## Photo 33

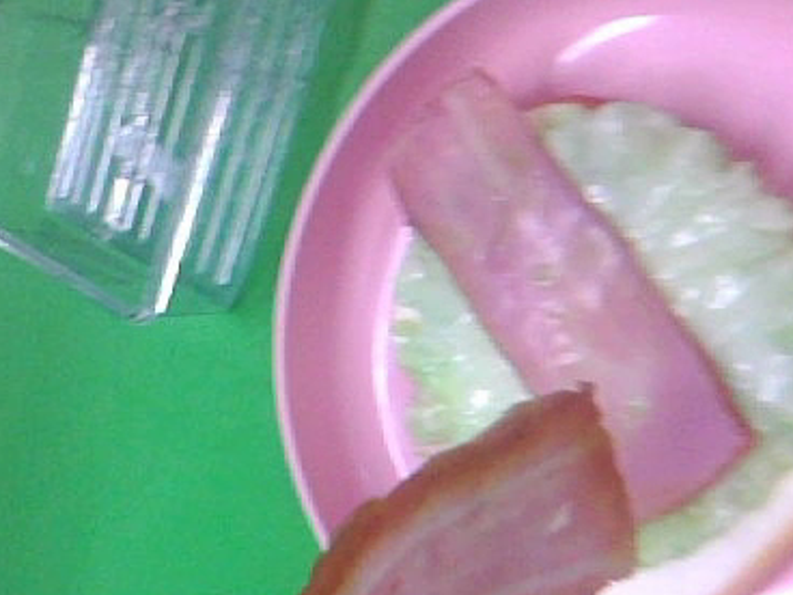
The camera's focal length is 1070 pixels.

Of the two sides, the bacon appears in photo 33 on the right.
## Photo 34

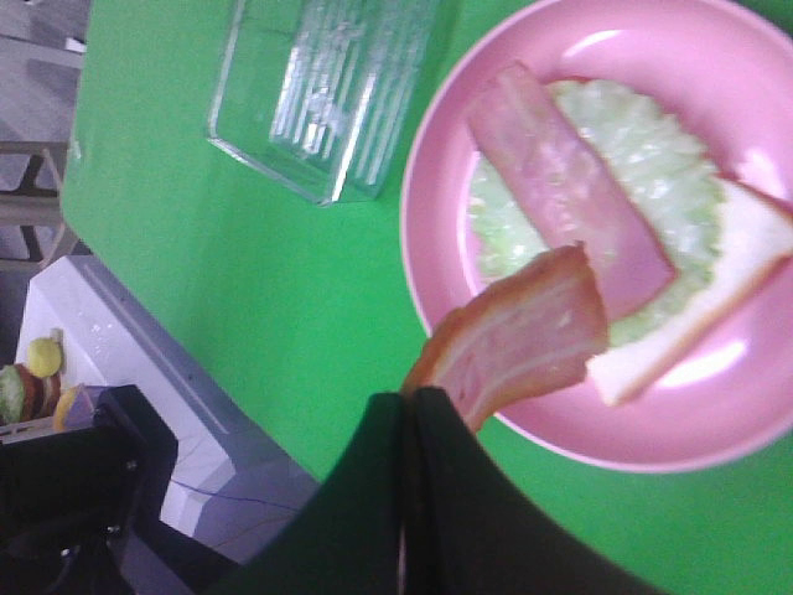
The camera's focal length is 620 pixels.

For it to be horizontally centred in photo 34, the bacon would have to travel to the left.
